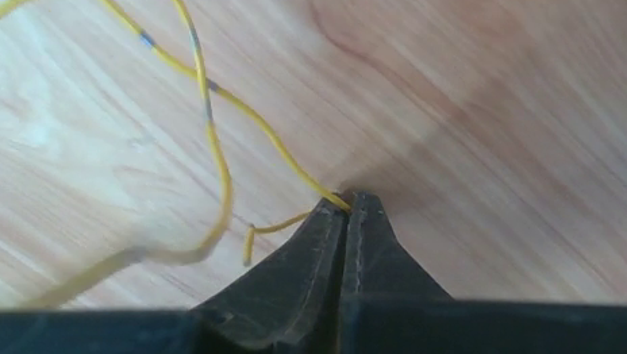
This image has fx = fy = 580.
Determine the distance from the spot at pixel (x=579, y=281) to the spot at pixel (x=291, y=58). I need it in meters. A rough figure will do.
0.09 meters
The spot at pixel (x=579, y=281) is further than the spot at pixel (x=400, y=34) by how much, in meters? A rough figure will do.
0.02 meters
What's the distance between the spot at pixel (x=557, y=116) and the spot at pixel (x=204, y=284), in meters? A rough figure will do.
0.11 meters
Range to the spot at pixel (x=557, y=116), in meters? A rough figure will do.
0.12 meters
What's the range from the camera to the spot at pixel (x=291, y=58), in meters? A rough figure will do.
0.13 meters
